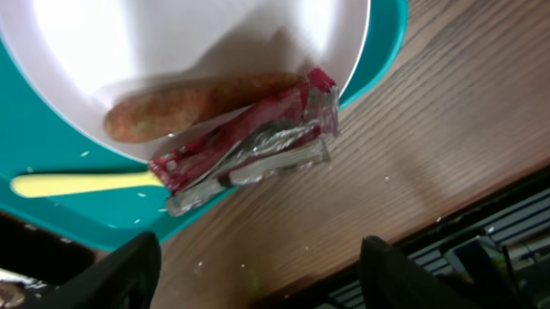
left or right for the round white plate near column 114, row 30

left

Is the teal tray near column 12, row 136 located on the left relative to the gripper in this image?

yes

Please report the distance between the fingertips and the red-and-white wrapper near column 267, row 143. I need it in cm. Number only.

6.8

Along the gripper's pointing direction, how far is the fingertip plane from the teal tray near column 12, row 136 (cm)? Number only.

11.9

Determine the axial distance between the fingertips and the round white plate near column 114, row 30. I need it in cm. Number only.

10.9

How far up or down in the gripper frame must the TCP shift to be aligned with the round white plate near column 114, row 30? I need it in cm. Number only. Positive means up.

5.0

